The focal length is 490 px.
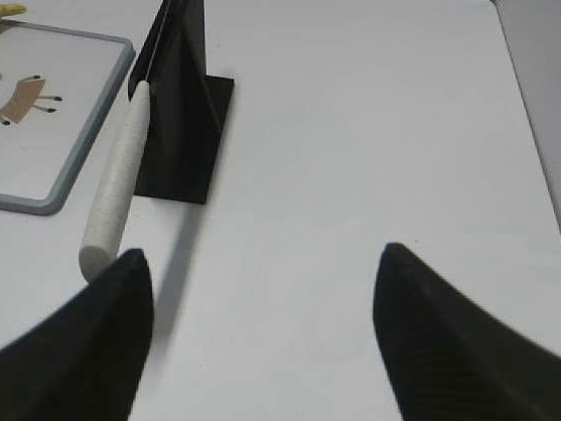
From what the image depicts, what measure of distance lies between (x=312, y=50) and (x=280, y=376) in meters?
0.348

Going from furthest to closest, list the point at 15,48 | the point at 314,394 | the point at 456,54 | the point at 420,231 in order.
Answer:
the point at 456,54 > the point at 15,48 > the point at 420,231 > the point at 314,394

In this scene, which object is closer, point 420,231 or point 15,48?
point 420,231

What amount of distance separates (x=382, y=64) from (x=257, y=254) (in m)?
0.273

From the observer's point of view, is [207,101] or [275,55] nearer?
[207,101]

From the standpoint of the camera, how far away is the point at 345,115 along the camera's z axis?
48.3cm

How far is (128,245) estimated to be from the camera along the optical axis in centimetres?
38.1

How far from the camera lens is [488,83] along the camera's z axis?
53.0 cm

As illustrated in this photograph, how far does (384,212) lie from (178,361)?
0.668 ft

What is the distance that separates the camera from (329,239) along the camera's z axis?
0.402 meters

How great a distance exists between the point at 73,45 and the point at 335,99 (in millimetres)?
272

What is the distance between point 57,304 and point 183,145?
6.25 inches

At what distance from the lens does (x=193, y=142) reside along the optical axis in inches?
17.24

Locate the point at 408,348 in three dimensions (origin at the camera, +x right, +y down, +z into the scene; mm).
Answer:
(26, 28, 102)

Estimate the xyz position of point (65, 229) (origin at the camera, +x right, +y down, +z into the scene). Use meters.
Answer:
(-0.166, 0.014, 0.384)

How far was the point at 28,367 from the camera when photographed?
0.072m

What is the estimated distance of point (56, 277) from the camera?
14.22 inches

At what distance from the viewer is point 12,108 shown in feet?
1.441

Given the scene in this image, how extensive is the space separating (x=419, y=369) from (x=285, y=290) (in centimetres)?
27.9

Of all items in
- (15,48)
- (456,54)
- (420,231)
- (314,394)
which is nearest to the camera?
(314,394)

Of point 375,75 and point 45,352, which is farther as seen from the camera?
point 375,75

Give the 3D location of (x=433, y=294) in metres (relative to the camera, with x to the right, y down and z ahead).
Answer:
(0.029, 0.016, 0.095)

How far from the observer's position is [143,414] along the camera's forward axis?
318 millimetres
